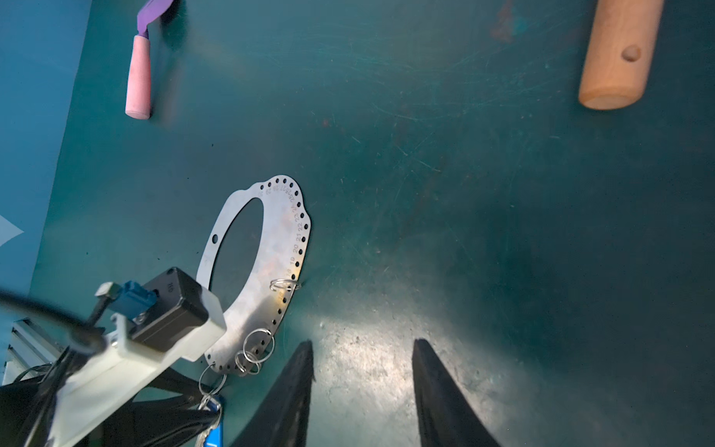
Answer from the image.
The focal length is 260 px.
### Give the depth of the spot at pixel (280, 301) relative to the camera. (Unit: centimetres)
21.4 cm.

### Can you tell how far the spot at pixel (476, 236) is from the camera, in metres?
0.150 m.

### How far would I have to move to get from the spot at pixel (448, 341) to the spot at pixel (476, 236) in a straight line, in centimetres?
5.9 cm.

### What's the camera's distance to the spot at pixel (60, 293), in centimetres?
43.5 cm.

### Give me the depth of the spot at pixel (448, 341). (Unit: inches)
6.1 in.

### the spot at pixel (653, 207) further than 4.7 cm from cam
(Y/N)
Y.

